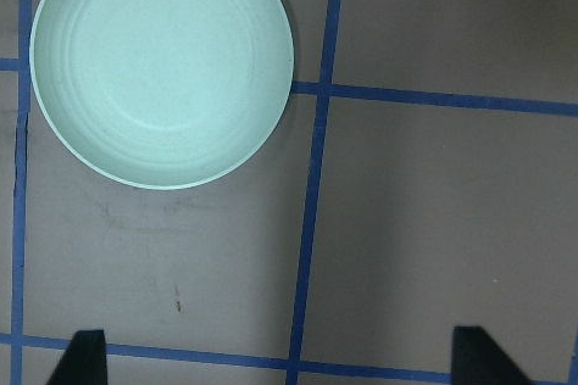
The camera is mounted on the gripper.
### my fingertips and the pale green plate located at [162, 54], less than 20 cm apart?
no

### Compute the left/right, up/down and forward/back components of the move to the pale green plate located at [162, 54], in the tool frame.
6.7 cm to the left; 9.4 cm up; 30.0 cm forward

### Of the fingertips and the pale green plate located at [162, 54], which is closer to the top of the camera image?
the pale green plate located at [162, 54]

